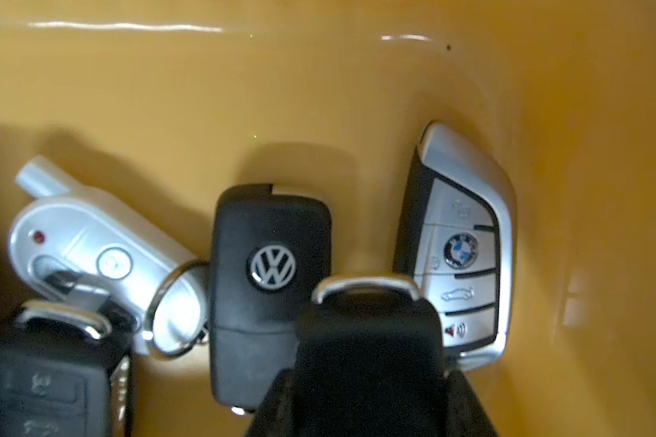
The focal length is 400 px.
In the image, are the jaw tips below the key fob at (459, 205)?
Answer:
Yes.
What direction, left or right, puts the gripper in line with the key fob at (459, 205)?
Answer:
Pretty sure it's right.
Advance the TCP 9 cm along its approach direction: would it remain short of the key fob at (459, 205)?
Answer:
no
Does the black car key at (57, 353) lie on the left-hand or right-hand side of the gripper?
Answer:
Left, no doubt.
